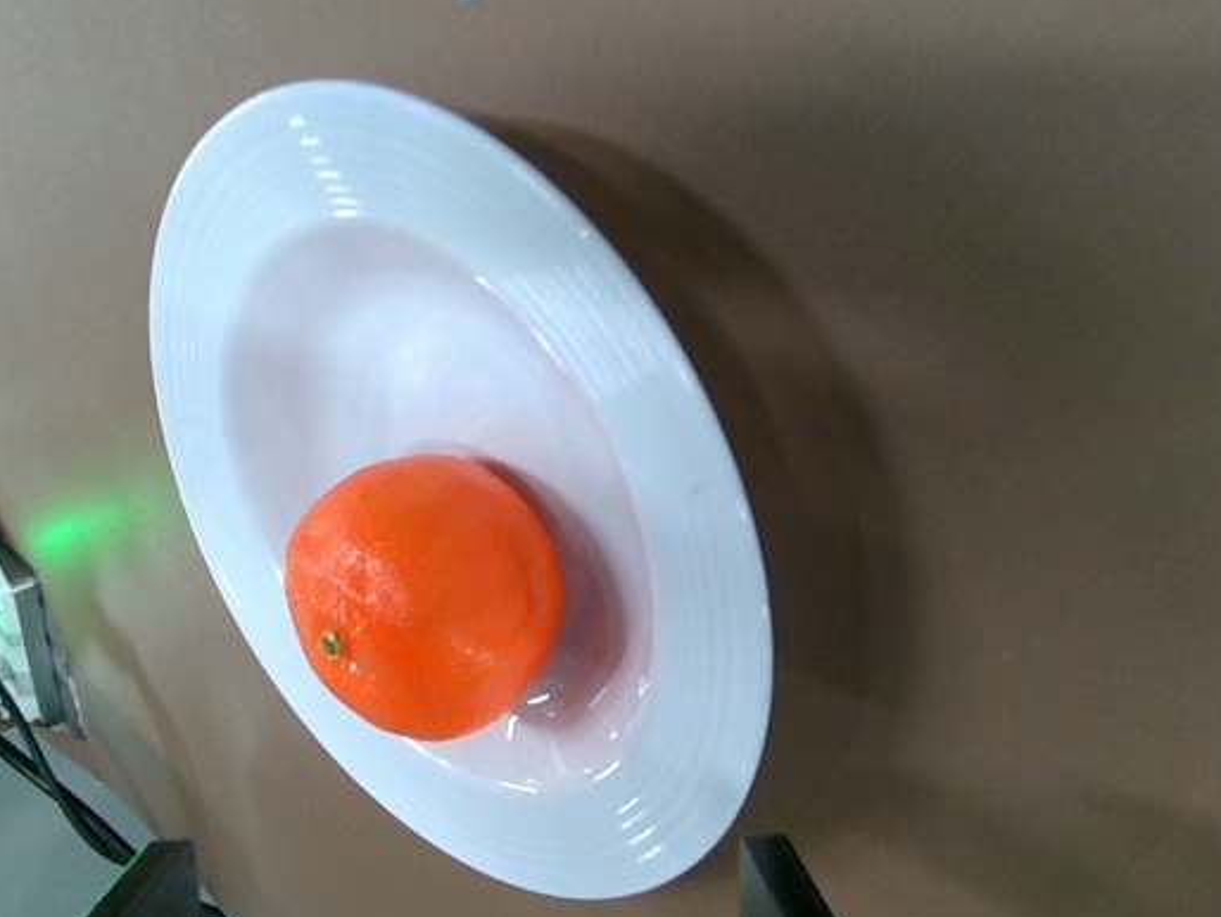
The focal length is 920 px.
Q: How far off is the pale plate from whoever took this picture?
A: Close to 180 mm.
Q: width of the orange?
A: I'd say 71 mm.
